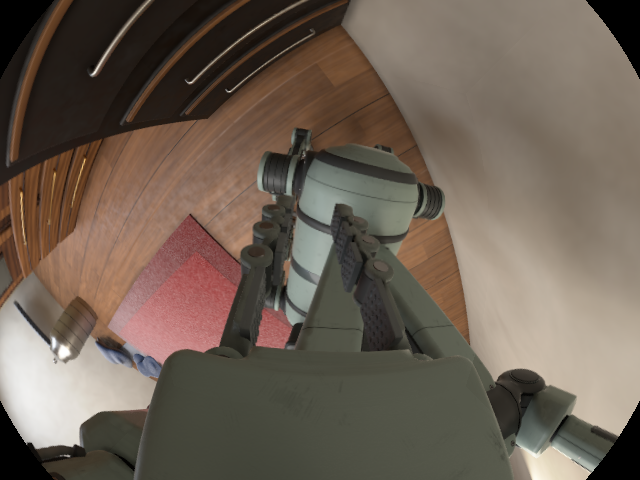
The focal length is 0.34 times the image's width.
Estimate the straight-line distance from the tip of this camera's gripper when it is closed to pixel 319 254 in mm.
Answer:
294

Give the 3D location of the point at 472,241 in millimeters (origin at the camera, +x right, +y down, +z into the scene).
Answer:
(735, 7, 860)

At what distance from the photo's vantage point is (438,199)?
18.51 inches

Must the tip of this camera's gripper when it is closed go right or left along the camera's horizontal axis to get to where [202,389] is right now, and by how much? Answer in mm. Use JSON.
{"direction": "left", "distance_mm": 18}

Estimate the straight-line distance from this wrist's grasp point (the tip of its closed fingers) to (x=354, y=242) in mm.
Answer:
42

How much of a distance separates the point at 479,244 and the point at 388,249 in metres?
0.703

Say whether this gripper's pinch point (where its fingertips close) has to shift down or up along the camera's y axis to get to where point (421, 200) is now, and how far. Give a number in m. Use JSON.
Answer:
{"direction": "up", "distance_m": 0.082}

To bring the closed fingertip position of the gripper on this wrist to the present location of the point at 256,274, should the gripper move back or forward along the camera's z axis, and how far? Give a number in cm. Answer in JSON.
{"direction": "back", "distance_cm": 6.8}

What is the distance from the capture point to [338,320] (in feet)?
0.789

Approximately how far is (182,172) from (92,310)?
2619 mm

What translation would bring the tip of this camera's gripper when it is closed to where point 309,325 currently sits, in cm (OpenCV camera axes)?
(-0.7, 10.7, 8.0)

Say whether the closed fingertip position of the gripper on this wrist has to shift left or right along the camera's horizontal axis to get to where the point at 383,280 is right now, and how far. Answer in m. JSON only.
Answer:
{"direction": "right", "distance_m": 0.033}

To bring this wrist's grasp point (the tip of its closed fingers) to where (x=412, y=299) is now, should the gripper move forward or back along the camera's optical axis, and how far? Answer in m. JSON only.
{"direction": "forward", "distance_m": 0.142}

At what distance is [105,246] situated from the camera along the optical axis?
1.089 metres

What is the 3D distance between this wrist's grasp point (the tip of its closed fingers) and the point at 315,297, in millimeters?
150

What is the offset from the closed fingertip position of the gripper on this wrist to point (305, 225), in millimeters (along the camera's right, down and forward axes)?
(-25, -19, 286)

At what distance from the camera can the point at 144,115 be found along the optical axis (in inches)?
13.17

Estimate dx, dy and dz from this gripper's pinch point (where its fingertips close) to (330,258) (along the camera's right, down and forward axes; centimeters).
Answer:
(2.1, 4.1, 19.8)

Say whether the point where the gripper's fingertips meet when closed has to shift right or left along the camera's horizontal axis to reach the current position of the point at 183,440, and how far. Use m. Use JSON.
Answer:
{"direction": "left", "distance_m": 0.019}

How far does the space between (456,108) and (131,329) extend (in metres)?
3.136
